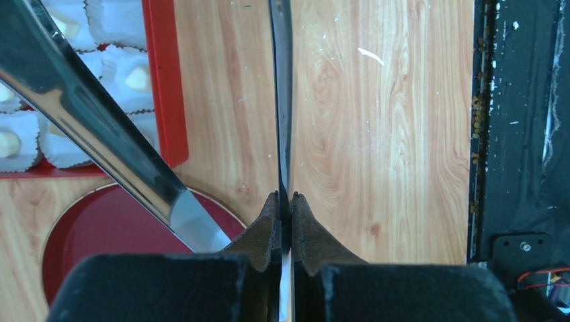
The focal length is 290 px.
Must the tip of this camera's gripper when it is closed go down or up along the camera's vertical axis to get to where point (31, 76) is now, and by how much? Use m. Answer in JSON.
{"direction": "up", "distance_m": 0.040}

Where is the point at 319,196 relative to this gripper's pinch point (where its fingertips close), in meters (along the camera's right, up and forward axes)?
(0.038, -0.022, 0.209)

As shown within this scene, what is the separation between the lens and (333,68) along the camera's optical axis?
0.324m

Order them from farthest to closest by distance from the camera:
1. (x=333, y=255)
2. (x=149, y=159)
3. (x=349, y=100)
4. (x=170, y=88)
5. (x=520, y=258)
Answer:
(x=520, y=258)
(x=349, y=100)
(x=170, y=88)
(x=149, y=159)
(x=333, y=255)

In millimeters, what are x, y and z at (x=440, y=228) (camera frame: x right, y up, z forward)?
(189, -81, 363)

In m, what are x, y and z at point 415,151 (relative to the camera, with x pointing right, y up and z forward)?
(0.147, 0.015, 0.342)

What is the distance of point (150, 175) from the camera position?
10.6cm

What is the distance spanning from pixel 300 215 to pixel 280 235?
1.7 centimetres

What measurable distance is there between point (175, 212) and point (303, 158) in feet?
0.790

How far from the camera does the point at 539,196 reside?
345mm

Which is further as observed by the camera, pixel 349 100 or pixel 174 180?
pixel 349 100

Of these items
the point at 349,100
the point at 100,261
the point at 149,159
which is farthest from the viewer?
the point at 349,100

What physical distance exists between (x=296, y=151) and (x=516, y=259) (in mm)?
310

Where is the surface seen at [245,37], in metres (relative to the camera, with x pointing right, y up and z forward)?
(-0.049, 0.140, 0.321)

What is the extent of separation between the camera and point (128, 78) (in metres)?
0.318

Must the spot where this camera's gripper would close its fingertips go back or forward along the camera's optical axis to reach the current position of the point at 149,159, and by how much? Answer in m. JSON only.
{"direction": "back", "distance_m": 0.045}

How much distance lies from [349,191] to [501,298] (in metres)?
0.327

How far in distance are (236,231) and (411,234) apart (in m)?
0.220

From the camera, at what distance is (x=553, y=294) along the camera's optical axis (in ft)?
1.228

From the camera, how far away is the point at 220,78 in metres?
0.331

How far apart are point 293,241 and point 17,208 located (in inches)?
18.16

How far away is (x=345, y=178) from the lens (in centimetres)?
35.2

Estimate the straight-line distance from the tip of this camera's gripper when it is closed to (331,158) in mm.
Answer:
206

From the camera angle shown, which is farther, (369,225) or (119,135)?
(369,225)

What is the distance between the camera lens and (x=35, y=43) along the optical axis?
0.074 meters

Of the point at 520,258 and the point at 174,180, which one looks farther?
the point at 520,258

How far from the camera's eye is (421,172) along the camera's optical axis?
0.347 meters
